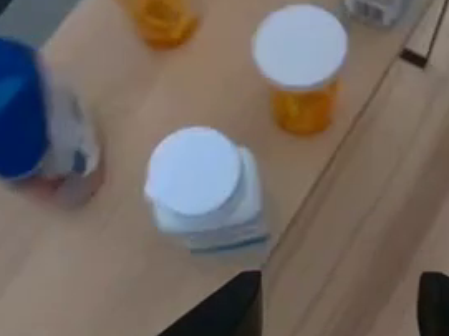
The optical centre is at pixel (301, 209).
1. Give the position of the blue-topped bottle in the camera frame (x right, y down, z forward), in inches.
(-4.8, -1.5, 9.1)
